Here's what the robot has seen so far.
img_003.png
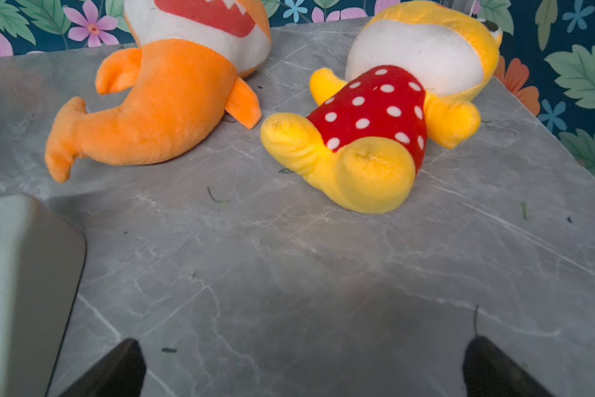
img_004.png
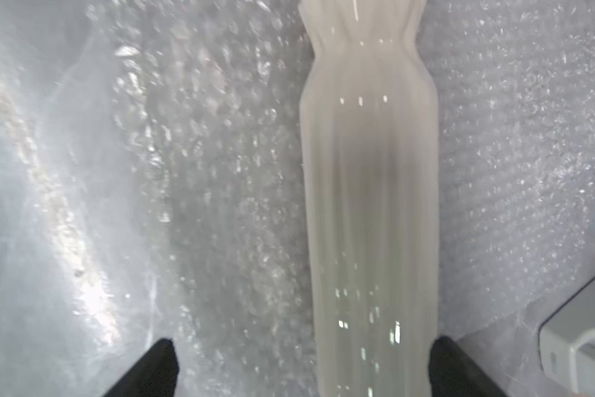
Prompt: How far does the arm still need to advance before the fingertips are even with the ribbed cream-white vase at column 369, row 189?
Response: 0.055 metres

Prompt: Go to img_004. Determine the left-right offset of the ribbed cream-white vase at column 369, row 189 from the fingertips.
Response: Right 0.031 metres

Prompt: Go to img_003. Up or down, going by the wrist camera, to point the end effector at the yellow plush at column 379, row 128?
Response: Up

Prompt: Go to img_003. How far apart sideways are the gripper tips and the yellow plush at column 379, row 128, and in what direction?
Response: Right 0.048 metres

